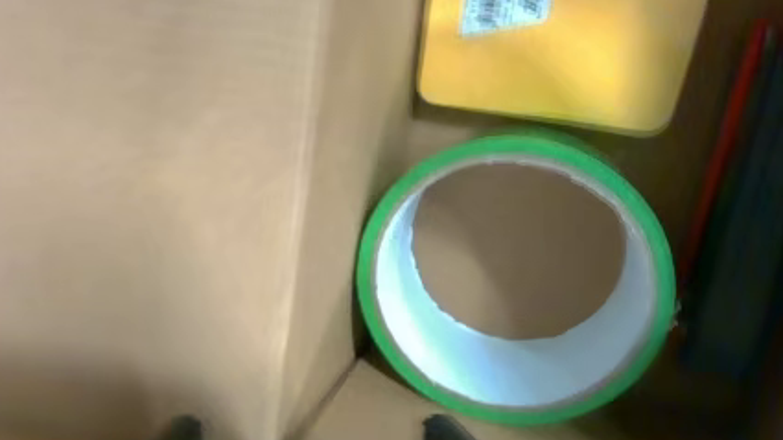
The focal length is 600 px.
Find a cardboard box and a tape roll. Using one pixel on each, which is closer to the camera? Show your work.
Cardboard box: pixel (74, 87), depth ≈ 14.9 cm
Tape roll: pixel (522, 382), depth ≈ 19.9 cm
Comparison: 14.9 < 19.9
Answer: cardboard box
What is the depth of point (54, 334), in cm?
16.9
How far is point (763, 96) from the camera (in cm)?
17.6
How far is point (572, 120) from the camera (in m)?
0.199
